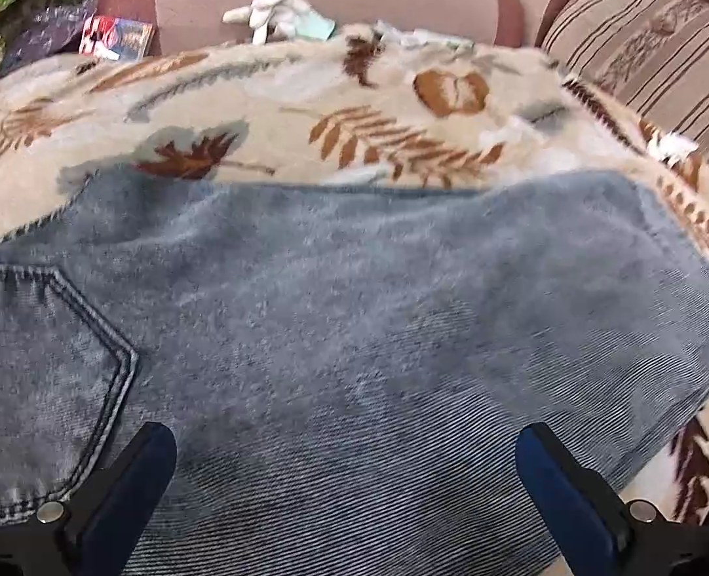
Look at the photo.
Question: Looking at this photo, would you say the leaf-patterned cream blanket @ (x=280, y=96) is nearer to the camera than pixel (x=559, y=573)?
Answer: No

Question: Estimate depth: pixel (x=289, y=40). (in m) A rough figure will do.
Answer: 0.51 m

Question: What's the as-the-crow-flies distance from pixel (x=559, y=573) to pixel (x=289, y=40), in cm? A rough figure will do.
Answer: 64 cm

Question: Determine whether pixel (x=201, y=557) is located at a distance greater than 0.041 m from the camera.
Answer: Yes

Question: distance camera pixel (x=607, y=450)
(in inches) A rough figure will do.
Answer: 5 in

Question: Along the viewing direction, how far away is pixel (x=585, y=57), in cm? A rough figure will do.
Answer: 58 cm

